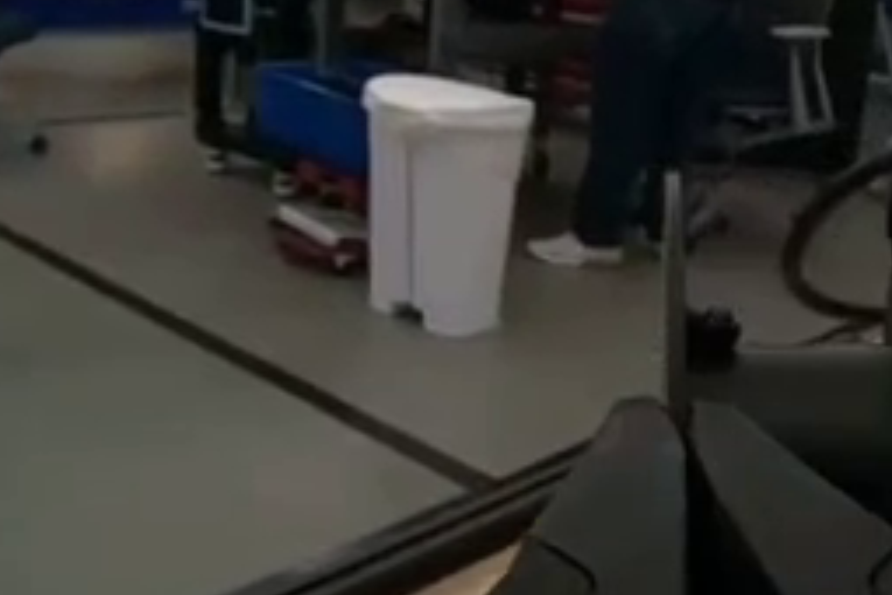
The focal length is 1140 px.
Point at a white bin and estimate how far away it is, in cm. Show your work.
Location: (446, 127)
Edge pixels: (372, 195), (510, 218)
Size in pixels = √((510 - 372)² + (218 - 195)²) = 140 px
Physical size ≈ 35.1 cm
Depth = focal length × physical size / size in pixels = 1140 × 35.1 / 140 = 285.8 cm
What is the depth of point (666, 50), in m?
3.277
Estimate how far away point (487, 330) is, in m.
2.934
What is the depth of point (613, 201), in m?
3.472
